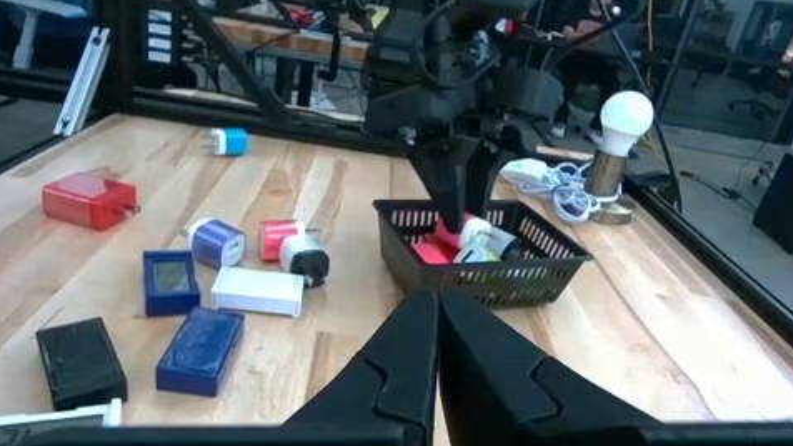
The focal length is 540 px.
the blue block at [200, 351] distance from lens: 12.4 in
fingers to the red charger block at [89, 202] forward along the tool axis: 12.6 in
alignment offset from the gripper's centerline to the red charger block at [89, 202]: Left 10.3 in, then down 3.0 in
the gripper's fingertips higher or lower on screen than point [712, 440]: Higher
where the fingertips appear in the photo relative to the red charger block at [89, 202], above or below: Below
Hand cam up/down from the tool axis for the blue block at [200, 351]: Down
